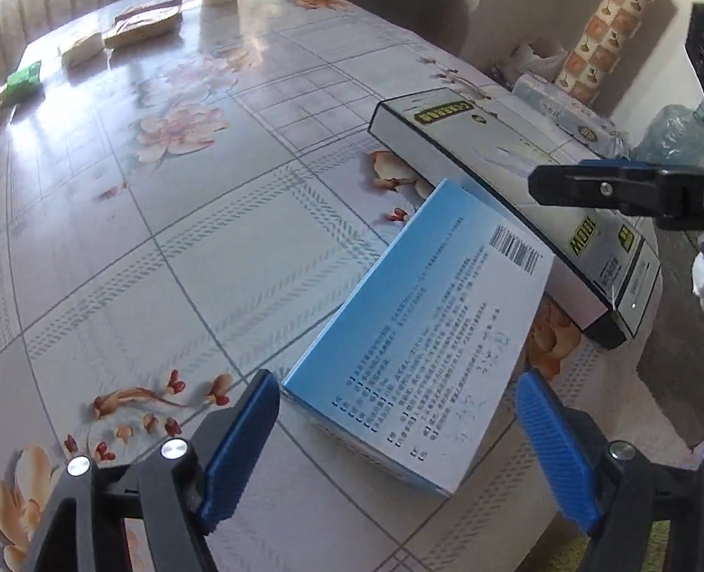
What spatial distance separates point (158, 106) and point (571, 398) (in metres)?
0.348

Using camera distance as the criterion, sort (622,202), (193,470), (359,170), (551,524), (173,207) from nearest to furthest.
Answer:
(193,470)
(622,202)
(551,524)
(173,207)
(359,170)

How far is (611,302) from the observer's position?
163 millimetres

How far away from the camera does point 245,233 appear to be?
0.189m

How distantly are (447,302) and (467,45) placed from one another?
1.401 metres

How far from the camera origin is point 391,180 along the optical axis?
22.0cm

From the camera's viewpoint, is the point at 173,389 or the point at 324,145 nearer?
the point at 173,389

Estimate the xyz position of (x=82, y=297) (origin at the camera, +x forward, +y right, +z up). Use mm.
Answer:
(158, -146, -6)

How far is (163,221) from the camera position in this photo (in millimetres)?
186

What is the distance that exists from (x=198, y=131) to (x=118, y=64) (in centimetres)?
19.4

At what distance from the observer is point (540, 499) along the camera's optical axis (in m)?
0.137

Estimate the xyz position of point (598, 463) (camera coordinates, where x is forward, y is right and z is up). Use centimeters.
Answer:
(6.6, 5.8, -4.4)

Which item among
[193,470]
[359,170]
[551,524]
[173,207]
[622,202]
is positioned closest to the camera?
[193,470]

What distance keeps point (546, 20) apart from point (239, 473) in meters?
1.901

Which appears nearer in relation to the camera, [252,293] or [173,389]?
[173,389]

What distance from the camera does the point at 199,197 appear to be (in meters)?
0.198

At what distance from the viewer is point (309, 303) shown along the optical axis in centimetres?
17.4

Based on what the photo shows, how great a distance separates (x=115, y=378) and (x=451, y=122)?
23.8 cm

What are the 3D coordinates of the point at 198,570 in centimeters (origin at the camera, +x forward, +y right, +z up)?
(4.4, -2.8, -4.8)

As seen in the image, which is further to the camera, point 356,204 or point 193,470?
point 356,204

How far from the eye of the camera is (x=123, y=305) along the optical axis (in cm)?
16.0

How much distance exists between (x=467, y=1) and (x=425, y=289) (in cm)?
137.3

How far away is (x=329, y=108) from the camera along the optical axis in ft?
0.830
